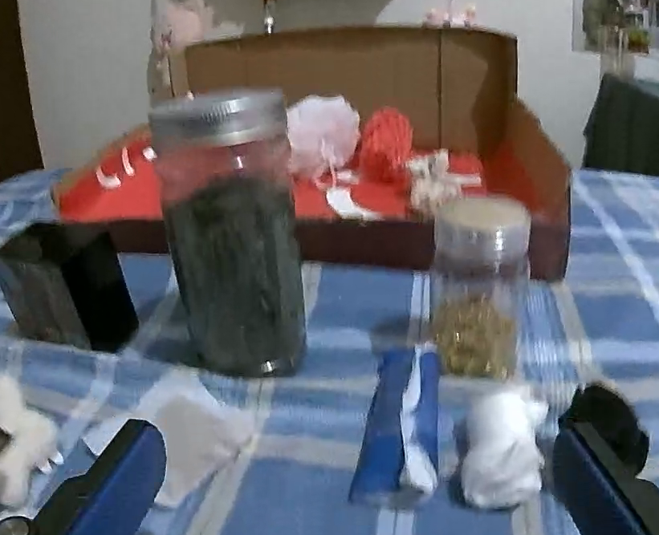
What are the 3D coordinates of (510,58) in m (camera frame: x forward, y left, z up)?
(0.442, -0.178, 0.211)

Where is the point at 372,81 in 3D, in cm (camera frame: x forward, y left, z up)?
(49.7, -4.4, 19.7)

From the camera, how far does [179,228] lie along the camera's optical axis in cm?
19.4

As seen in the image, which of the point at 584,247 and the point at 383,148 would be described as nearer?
the point at 584,247

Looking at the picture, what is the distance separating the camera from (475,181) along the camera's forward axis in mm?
450

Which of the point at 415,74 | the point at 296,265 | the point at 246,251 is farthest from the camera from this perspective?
the point at 415,74

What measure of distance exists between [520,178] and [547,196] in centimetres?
8.8

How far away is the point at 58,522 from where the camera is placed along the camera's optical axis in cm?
6.6

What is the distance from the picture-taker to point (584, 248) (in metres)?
0.326

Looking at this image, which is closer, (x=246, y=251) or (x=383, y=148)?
(x=246, y=251)

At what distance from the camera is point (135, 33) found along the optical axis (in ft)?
4.394

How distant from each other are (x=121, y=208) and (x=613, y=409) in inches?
14.97

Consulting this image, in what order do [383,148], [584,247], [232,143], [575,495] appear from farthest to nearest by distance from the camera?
[383,148], [584,247], [232,143], [575,495]

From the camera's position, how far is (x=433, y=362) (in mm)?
207

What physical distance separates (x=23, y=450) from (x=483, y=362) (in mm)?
206

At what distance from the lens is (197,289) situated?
8.09 inches

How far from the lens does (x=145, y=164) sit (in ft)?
1.491

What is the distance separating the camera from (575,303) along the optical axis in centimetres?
26.5

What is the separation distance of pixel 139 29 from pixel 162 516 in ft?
5.024

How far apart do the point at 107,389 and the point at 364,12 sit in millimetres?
1257

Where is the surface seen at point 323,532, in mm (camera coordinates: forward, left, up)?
(155, 3, -92)

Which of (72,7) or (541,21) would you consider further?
(72,7)

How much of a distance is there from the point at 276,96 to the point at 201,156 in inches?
1.47
